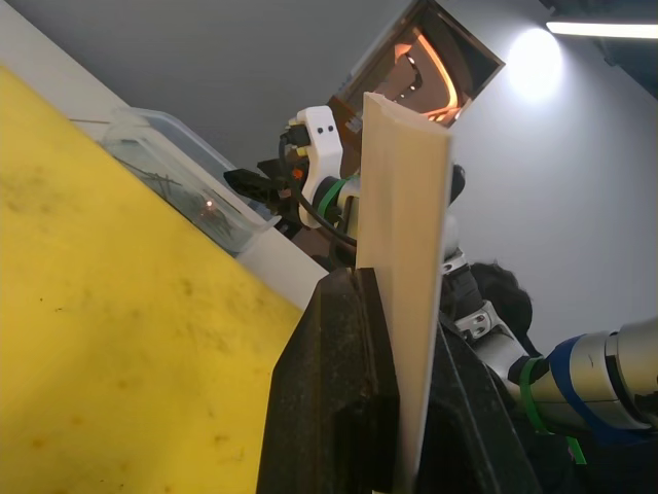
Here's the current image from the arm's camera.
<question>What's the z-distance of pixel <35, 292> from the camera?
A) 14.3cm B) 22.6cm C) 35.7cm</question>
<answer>B)</answer>
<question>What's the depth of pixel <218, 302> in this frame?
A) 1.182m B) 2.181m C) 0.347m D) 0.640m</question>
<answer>C)</answer>
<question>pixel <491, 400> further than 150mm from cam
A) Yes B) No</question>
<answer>B)</answer>
